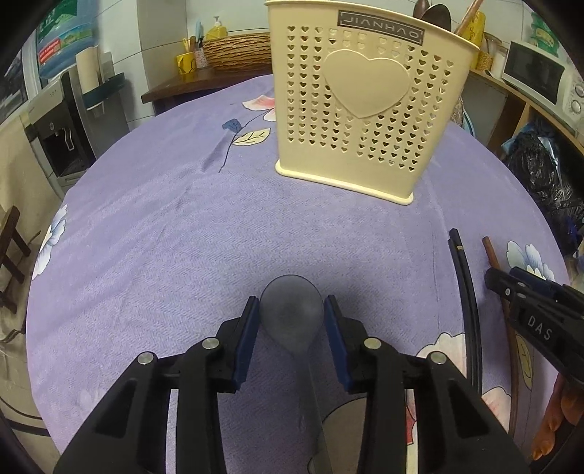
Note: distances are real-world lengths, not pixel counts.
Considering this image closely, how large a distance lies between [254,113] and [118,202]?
22.1 centimetres

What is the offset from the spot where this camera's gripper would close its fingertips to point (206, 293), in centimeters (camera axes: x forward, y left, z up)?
(0.0, 5.4, 0.5)

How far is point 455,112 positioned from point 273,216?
83.2 cm

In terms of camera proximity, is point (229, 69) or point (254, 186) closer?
point (254, 186)

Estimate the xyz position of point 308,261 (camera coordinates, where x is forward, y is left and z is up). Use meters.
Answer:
(0.146, -0.010, -0.011)

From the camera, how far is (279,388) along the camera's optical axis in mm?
100

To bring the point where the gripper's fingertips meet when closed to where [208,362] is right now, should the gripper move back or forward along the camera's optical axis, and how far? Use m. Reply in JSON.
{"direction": "back", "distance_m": 0.063}

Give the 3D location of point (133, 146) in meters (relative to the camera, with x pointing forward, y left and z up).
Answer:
(0.248, 0.238, 0.147)

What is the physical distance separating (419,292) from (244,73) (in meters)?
0.742

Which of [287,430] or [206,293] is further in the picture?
[206,293]

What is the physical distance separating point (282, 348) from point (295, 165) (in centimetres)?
14.8

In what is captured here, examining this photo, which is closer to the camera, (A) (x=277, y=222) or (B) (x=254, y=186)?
(A) (x=277, y=222)

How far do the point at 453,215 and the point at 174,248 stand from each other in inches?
9.82

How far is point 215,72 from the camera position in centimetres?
59.7

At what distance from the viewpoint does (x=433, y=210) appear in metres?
0.181

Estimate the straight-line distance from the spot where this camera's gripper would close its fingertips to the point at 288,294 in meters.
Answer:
0.008

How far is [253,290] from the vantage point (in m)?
0.134

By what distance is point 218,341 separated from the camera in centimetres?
7.7

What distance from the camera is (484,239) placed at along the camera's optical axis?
160 millimetres

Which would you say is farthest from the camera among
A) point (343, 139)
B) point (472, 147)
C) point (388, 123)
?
point (472, 147)

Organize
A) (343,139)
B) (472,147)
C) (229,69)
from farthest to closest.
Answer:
(229,69)
(472,147)
(343,139)

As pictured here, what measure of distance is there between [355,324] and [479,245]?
0.548ft

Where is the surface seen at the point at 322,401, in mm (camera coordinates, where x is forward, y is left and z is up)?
(96, -16, -82)

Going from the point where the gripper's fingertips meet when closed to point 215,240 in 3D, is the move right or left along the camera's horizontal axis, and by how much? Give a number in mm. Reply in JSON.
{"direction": "left", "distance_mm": 54}

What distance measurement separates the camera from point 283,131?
164mm

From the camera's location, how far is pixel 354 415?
3.56 inches

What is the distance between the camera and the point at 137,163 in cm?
21.8
